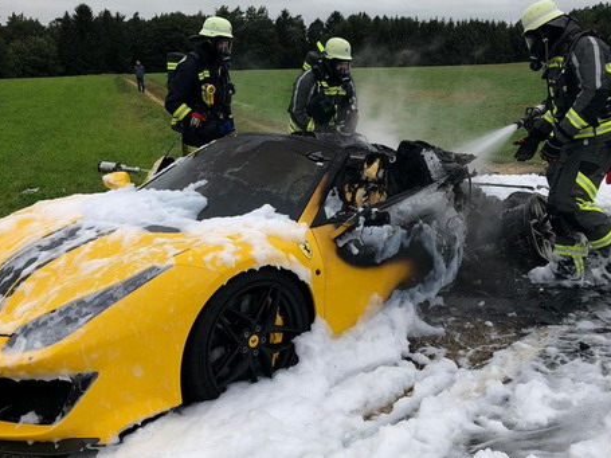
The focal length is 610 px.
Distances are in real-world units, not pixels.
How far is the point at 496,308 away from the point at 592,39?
220 centimetres

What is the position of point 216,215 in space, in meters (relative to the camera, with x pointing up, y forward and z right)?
(0.08, 3.73, -0.53)

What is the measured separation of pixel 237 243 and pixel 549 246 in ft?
11.2

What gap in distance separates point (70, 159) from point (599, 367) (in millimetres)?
11270

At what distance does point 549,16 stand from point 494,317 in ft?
7.95

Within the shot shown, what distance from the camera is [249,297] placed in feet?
10.7

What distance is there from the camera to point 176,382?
2.92 metres

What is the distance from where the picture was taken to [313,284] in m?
3.48

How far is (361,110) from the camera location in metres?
16.2

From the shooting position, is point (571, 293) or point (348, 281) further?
point (571, 293)

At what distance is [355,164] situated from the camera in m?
4.17

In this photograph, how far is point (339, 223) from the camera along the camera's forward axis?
379 centimetres

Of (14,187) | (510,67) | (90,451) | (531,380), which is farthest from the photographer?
(510,67)

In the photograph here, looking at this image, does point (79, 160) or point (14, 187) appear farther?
point (79, 160)

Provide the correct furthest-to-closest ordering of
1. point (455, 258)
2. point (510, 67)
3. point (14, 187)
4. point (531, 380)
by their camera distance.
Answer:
point (510, 67) → point (14, 187) → point (455, 258) → point (531, 380)

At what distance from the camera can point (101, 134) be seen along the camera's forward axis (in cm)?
1687

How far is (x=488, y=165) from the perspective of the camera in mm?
10948

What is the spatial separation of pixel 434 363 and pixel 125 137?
46.8 feet

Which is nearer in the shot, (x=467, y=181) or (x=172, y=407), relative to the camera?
(x=172, y=407)

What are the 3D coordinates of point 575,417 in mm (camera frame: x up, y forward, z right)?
(-949, 3026, 1361)

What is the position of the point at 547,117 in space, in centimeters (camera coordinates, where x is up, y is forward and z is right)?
(93, 501, 201)

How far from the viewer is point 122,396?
2.76m

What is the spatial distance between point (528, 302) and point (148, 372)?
120 inches
